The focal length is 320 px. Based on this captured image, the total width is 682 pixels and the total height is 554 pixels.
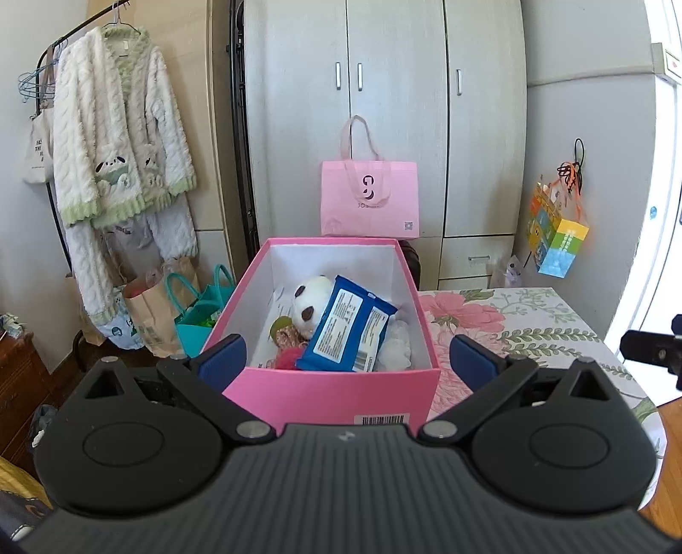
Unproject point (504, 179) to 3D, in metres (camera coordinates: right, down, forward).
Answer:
(0.623, -0.326, 1.099)

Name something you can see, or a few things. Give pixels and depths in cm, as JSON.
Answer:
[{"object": "flowered table", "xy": [511, 323], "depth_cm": 45.1}, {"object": "blue wipes pack", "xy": [347, 330], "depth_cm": 33.5}, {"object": "fleece robe", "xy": [114, 140], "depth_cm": 69.8}, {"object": "panda plush", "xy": [308, 300], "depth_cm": 36.3}, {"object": "pink box", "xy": [341, 394], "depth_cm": 23.8}]

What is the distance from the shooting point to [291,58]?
2.905 ft

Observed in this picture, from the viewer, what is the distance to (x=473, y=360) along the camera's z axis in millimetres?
109

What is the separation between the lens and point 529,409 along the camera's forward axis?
0.06 metres

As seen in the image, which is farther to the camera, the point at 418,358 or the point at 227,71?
the point at 227,71

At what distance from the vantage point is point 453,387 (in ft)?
1.13

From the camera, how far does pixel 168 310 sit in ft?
3.31

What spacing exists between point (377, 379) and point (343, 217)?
2.611ft

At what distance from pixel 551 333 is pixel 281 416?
0.42m

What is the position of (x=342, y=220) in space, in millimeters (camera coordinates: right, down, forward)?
(-6, -134, 991)

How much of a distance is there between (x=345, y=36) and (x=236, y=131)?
549mm

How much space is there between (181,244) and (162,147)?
0.40 metres

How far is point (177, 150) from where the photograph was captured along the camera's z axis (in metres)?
0.95

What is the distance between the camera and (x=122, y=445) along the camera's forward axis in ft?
0.15

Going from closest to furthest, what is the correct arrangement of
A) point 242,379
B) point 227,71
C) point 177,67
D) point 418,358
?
point 242,379 → point 418,358 → point 177,67 → point 227,71

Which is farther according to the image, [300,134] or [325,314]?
[300,134]

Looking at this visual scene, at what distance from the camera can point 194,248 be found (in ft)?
4.02
